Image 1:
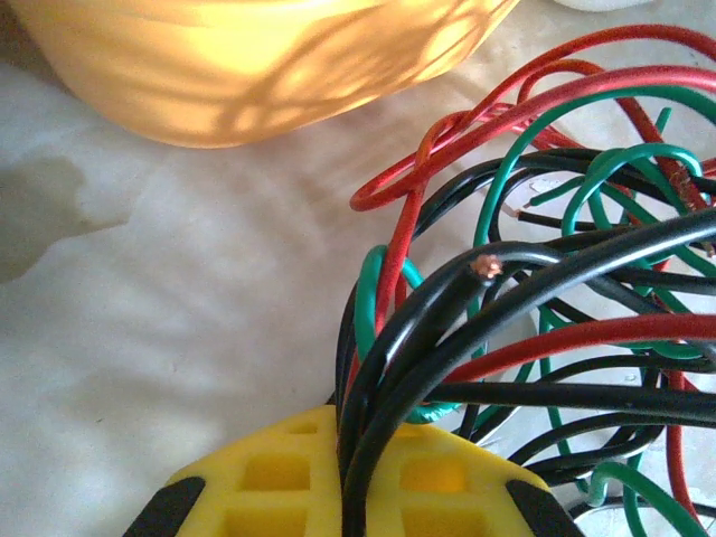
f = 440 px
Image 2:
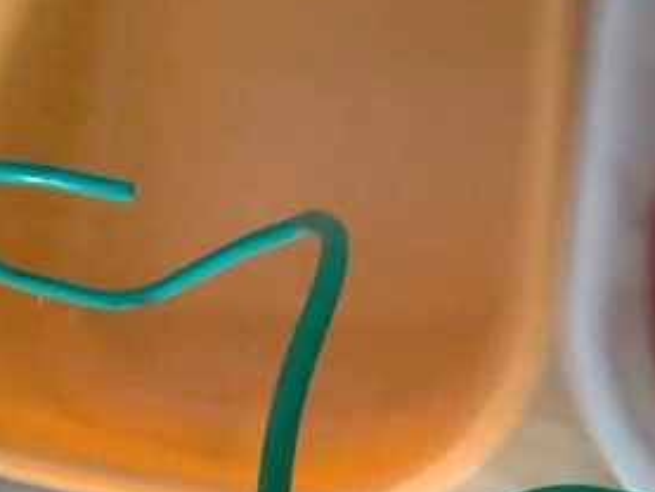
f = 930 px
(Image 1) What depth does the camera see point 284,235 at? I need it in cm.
12.6 cm
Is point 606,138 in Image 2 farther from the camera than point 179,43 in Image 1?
yes
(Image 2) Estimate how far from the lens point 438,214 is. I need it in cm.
24.4 cm
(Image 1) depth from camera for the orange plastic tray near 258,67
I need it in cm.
8.6 cm
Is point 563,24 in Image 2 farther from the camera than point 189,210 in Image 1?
yes
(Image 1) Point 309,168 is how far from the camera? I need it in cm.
13.3 cm
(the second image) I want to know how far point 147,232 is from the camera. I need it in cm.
27.3 cm
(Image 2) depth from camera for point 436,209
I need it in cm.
24.5 cm
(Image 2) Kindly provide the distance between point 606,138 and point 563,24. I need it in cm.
2.4 cm
